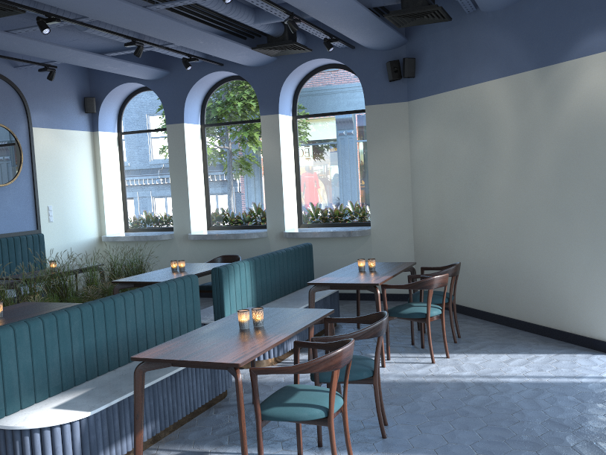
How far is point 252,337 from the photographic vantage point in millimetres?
4027

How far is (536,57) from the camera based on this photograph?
6.48 m

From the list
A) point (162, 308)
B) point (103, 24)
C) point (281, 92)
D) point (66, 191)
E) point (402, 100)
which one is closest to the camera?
point (162, 308)

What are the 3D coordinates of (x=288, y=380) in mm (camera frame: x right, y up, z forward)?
(-124, -1309, 5658)

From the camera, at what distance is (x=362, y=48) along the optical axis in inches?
351

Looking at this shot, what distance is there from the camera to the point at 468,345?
644 cm

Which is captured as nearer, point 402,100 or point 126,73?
point 402,100

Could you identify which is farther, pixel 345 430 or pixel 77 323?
pixel 77 323

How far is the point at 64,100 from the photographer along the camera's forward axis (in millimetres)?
10202

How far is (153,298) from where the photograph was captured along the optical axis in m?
5.05

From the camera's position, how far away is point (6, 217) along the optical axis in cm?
913

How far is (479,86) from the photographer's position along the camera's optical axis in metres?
7.34

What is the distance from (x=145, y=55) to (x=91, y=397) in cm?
733

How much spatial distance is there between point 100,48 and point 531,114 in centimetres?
670

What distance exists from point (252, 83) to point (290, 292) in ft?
11.9

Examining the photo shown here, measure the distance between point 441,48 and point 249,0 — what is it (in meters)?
2.64

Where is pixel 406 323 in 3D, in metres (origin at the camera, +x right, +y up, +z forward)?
(1.20, -1.11, 7.59)

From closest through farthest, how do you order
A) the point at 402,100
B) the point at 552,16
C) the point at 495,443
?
the point at 495,443 < the point at 552,16 < the point at 402,100

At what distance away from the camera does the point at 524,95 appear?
6675 millimetres

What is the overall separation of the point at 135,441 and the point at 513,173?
4821 mm

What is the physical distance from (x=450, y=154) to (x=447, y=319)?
78.0 inches

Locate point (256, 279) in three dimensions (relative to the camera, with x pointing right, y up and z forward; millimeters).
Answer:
(-466, -524, 6639)

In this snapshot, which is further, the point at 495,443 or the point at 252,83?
the point at 252,83
